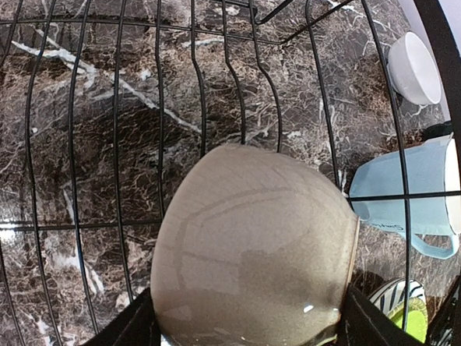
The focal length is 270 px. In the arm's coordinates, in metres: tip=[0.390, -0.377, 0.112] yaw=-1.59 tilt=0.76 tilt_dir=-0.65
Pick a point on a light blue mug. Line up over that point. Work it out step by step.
Light blue mug: at (431, 160)
Spot straight below the gripper: (249, 301)
Gap right in the picture ≈ 0.164 m
Gap up in the picture ≈ 0.065 m
Picture right, in the arm's axes = (cos(yaw), sin(yaw)) = (cos(-1.59), sin(-1.59)) = (-0.019, -1.000)
Picture up, in the arm's axes = (-sin(yaw), cos(yaw)) = (1.000, -0.019)
Move = gap right × picture right + gap up × picture up = 0.164 × (-0.019, -1.000) + 0.065 × (1.000, -0.019) = (0.062, -0.165) m
Goal = tip + move = (0.390, -0.377) + (0.062, -0.165) = (0.452, -0.542) m
Length of the move = √(0.062² + (-0.165)²) = 0.176 m
Lined up before moving (within 0.02 m)? 0.176 ≥ 0.02, so no
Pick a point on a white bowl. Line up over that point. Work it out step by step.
White bowl: at (414, 73)
Spot straight below the gripper: (249, 301)
Gap right in the picture ≈ 0.268 m
Gap up in the picture ≈ 0.191 m
Picture right, in the arm's axes = (cos(yaw), sin(yaw)) = (cos(-1.59), sin(-1.59)) = (-0.019, -1.000)
Picture up, in the arm's axes = (-sin(yaw), cos(yaw)) = (1.000, -0.019)
Move = gap right × picture right + gap up × picture up = 0.268 × (-0.019, -1.000) + 0.191 × (1.000, -0.019) = (0.186, -0.272) m
Goal = tip + move = (0.390, -0.377) + (0.186, -0.272) = (0.576, -0.649) m
Length of the move = √(0.186² + (-0.272)²) = 0.330 m
Lined up before moving (within 0.02 m)? 0.330 ≥ 0.02, so no
